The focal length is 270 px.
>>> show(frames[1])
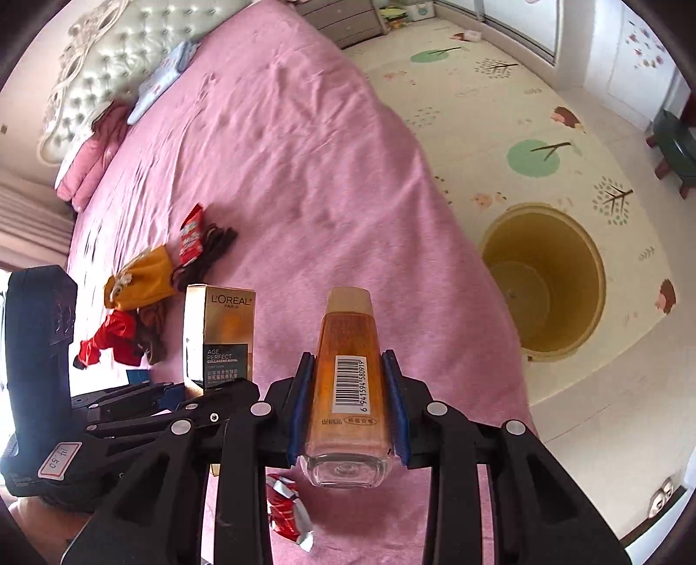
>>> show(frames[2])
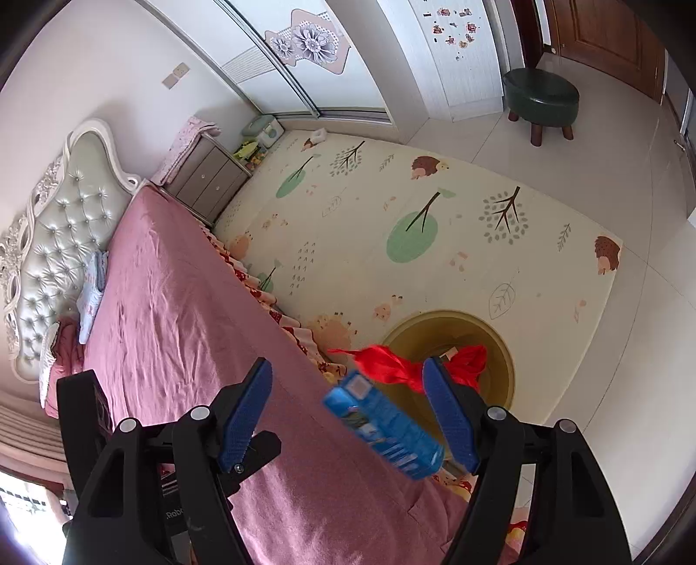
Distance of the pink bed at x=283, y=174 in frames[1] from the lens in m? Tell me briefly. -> Maybe 0.289 meters.
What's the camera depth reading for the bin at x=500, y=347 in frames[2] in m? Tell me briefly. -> I'd say 0.410 meters.
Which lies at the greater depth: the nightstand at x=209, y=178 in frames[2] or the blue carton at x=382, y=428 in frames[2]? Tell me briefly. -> Probably the nightstand.
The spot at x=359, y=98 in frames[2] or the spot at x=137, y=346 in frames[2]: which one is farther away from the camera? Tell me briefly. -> That's the spot at x=359, y=98 in frames[2].
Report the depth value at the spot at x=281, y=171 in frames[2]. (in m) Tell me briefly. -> Maybe 1.389 meters.
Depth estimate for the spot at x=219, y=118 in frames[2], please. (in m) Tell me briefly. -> Depth: 1.444 meters.
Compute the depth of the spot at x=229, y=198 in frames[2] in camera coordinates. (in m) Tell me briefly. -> The camera is 1.518 meters from the spot at x=229, y=198 in frames[2].
